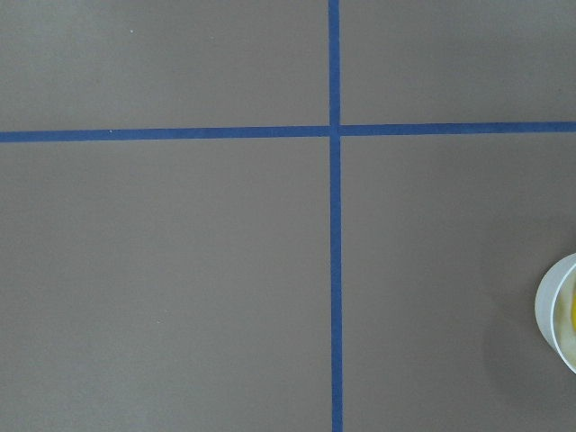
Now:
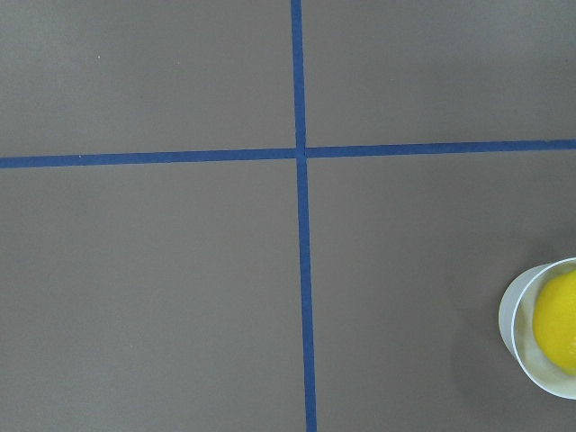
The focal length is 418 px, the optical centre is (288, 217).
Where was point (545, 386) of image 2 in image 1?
out of view
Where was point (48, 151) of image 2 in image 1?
[79, 126]
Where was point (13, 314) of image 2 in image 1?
[44, 288]
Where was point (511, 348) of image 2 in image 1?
[549, 335]
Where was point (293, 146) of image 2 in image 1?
[327, 123]
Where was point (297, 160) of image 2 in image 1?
[330, 138]
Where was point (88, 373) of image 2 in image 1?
[117, 348]
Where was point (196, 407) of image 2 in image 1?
[223, 385]
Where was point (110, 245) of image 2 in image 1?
[140, 221]
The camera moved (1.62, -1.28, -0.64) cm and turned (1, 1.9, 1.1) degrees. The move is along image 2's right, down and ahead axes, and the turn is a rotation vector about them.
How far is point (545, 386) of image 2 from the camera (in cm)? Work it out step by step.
Match in image 1: out of view, so can't triangulate
Estimated depth ≈ 35.2 cm
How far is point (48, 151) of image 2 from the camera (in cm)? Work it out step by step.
Match in image 1: (79, 126)
Lens distortion: small
Corrected for the turn = (79, 126) rotated by (-1, -1.9, -1.1) degrees = (60, 136)
Parallax in y = 136 - 151 = -15 px
Pixels from centre = 136 - 217 = -81 px
Depth = (focal length × move down - pixels from centre × move ahead) / parallax = (418 × (-1.28) - (-81) × (-0.64)) / (-15) = (-535.04 - 51.84) / (-15) = -586.88 / (-15) = 39.1 cm
